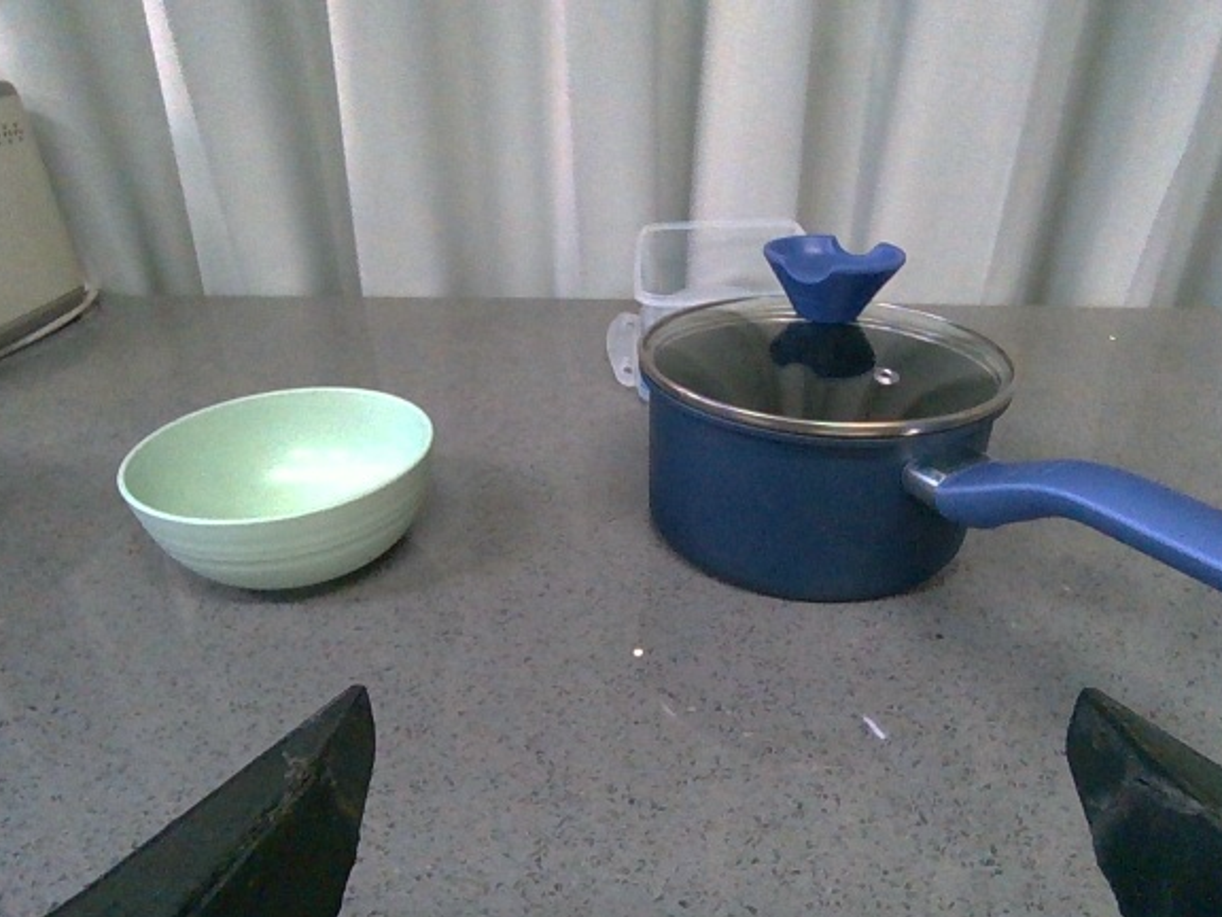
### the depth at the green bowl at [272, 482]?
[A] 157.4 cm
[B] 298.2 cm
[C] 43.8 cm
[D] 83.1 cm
[C]

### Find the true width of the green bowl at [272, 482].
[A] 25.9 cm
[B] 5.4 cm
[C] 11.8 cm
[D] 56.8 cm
[C]

